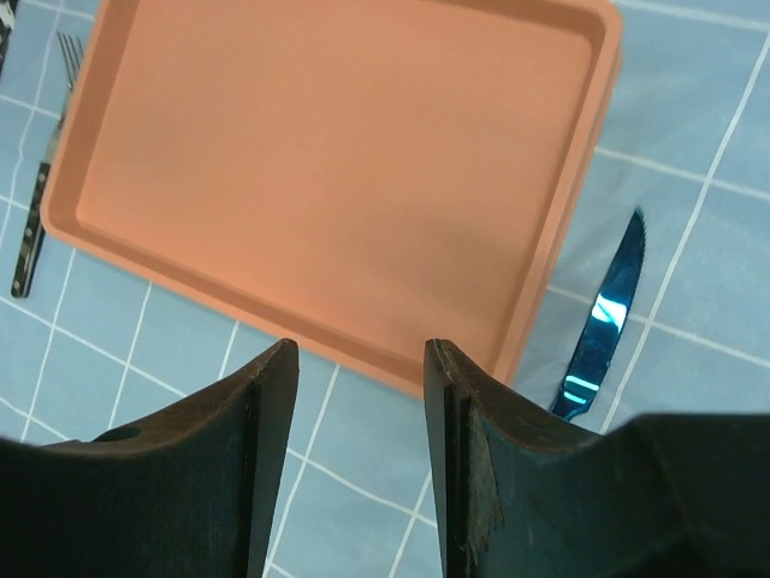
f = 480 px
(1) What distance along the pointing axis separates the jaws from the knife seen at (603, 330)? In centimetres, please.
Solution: 6.8 cm
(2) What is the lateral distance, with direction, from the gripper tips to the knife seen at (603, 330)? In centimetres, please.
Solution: 13.2 cm right
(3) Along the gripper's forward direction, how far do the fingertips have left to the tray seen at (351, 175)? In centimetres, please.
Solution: 16.4 cm
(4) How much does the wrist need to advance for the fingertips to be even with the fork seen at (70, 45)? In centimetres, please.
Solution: 31.7 cm
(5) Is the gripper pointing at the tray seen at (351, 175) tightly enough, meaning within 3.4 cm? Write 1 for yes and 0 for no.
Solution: 0
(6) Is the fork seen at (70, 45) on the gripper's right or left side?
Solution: left
